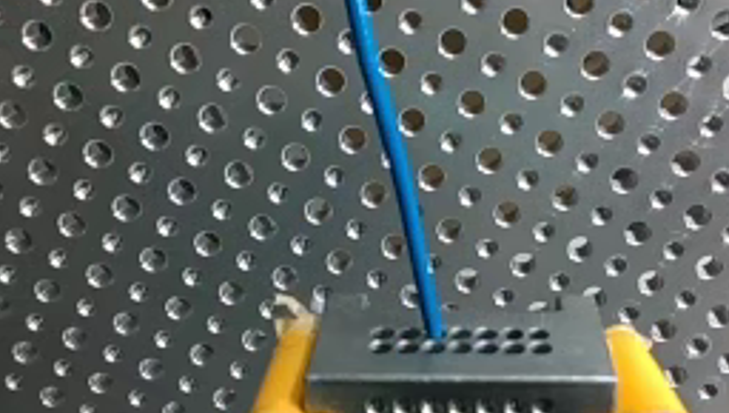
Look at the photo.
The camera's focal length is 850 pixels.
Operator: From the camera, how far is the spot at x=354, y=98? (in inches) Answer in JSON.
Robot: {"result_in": 10.7}
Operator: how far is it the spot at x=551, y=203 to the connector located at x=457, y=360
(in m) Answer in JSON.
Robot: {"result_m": 0.176}
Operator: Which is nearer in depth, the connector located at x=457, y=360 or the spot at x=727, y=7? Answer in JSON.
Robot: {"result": "connector located at x=457, y=360"}
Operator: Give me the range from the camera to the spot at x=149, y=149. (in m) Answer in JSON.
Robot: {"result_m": 0.286}
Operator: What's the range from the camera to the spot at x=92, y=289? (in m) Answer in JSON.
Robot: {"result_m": 0.309}
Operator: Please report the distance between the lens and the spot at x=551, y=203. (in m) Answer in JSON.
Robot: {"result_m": 0.279}
